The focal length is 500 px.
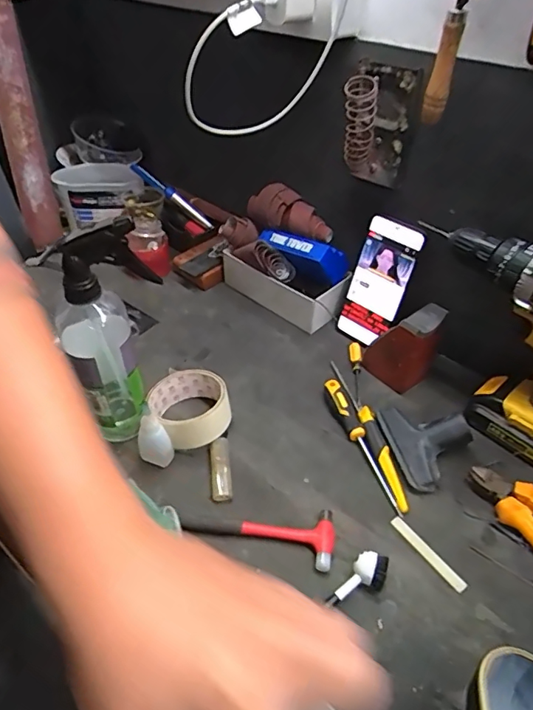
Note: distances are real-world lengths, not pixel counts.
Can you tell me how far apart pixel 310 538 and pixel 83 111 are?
34.16 inches

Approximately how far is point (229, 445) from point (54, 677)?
24.6 centimetres

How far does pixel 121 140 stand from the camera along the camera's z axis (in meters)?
0.923

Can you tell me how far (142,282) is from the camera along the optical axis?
2.497ft

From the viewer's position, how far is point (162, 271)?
2.466ft

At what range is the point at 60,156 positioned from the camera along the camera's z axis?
2.851 ft

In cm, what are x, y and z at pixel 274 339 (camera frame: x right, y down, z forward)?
(1.1, -2.1, 65.6)

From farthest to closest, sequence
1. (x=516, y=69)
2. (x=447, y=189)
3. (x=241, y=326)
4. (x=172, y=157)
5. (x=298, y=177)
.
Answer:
(x=172, y=157)
(x=298, y=177)
(x=241, y=326)
(x=447, y=189)
(x=516, y=69)

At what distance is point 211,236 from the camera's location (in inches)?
31.35

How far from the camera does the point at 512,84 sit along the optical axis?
1.431 feet

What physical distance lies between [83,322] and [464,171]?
0.403m

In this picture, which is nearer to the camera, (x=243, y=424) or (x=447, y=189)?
(x=447, y=189)

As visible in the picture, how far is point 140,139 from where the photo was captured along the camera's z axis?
0.906m

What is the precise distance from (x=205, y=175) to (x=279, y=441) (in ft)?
1.837

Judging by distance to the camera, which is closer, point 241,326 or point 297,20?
point 297,20

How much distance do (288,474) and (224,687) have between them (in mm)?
297

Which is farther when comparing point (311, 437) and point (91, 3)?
point (91, 3)

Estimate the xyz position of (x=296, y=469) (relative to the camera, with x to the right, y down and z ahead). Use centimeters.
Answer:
(3.1, 11.9, 51.4)

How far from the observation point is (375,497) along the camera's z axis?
0.489 m

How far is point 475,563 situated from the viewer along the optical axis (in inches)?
17.30

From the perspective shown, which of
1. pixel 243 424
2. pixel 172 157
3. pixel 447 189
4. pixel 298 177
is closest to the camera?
pixel 447 189

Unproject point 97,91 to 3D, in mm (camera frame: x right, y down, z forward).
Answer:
(-307, -479, 902)

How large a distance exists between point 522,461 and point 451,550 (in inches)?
5.57
